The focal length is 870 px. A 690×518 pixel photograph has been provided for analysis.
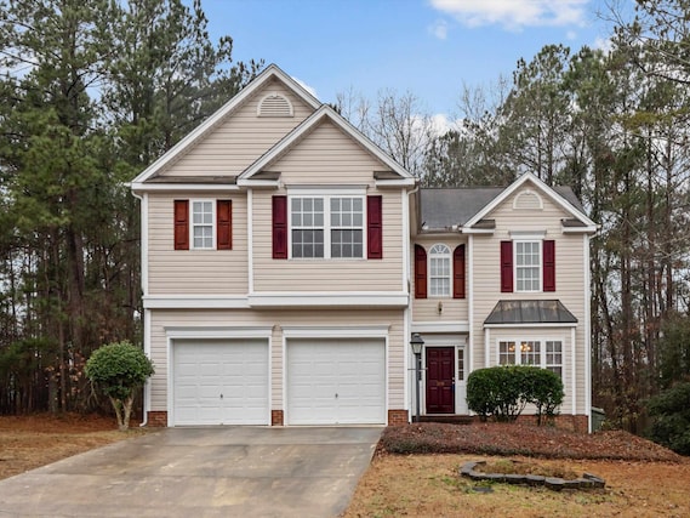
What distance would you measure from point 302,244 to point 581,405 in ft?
29.5

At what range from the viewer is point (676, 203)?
89.3ft

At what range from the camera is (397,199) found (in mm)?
20070

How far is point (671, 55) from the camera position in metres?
14.3

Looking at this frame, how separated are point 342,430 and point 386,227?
4674mm

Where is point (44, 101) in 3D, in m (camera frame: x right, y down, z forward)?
(-8.81, -4.62, 25.51)

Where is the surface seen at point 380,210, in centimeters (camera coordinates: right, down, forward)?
(81, -111, 2007)

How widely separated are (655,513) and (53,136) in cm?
1906

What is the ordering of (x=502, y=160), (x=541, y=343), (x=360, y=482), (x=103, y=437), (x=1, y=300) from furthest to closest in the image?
(x=502, y=160)
(x=1, y=300)
(x=541, y=343)
(x=103, y=437)
(x=360, y=482)

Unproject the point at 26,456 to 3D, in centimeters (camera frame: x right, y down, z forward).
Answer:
(-539, 334, 1472)

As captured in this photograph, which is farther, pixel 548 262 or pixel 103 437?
pixel 548 262

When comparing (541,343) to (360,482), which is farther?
(541,343)

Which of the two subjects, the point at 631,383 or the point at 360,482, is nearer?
the point at 360,482

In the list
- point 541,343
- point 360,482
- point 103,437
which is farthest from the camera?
point 541,343

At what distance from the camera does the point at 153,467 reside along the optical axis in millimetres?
13934

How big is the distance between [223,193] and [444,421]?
8.48 metres

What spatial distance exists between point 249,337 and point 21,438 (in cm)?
548

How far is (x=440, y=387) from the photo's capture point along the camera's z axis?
24.7 meters

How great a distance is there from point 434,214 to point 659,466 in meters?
11.5

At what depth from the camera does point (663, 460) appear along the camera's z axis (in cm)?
1592

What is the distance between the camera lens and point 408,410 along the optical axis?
798 inches

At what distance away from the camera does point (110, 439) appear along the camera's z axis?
57.7ft

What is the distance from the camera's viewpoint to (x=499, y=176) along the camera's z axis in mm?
33506
